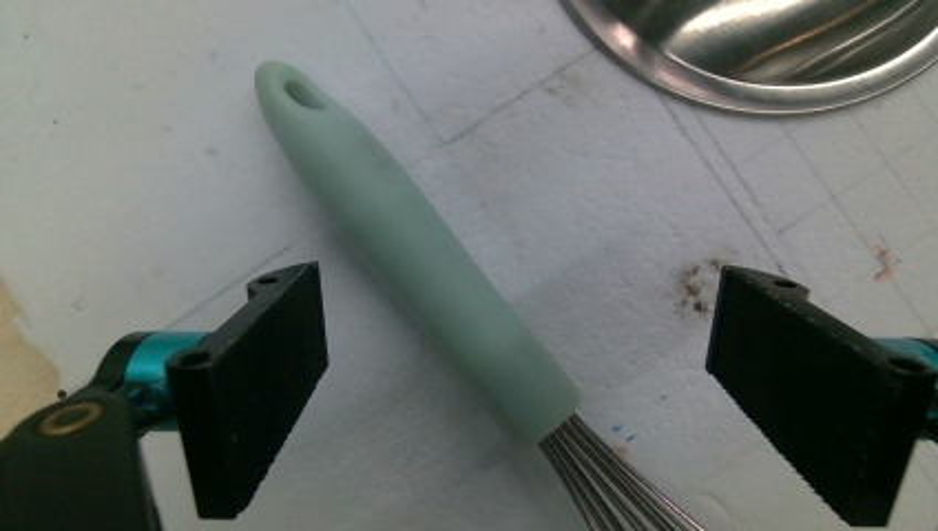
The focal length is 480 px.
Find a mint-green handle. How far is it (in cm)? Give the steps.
Position in the image: (363, 189)
Edges: (264, 65), (552, 427)
Size in the image = sqrt((552 - 264)^2 + (427 - 65)^2) = 463 px
True size ≈ 12.9 cm
Distance = focal length * true size / size in the image = 480 * 12.9 / 463 = 13.4 cm
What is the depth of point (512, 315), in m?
0.127
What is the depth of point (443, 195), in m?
0.145
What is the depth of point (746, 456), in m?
0.138
